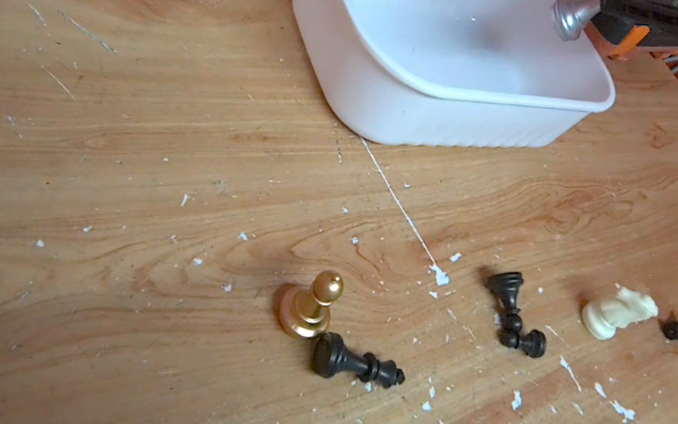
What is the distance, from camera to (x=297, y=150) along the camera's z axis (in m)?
0.31

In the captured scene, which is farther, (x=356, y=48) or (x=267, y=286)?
(x=356, y=48)

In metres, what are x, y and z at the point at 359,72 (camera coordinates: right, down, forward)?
(0.012, -0.073, 0.294)

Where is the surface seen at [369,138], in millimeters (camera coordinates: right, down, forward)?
(20, -43, 331)

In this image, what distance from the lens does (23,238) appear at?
0.22 meters

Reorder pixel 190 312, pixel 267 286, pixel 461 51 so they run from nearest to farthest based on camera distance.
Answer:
1. pixel 190 312
2. pixel 267 286
3. pixel 461 51

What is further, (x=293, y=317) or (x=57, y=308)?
(x=293, y=317)

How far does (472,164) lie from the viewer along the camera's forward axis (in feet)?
1.25

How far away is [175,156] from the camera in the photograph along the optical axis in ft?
0.88

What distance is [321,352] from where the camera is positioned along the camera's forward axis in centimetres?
24.0

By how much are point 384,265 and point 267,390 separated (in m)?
0.10

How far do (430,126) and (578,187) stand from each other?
0.18 m

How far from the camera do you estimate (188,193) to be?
0.858 ft

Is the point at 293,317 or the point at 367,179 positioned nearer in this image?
the point at 293,317

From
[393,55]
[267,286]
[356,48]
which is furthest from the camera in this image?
[393,55]

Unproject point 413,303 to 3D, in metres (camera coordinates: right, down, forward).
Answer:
(0.042, 0.048, 0.291)

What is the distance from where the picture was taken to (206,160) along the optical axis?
277 mm

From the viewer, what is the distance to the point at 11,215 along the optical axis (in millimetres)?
218

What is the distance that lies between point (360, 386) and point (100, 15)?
0.23 m

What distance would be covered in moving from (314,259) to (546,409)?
0.15 m

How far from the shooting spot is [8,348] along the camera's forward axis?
19.4 cm

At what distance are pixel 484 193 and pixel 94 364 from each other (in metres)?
0.27

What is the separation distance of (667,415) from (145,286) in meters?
0.33
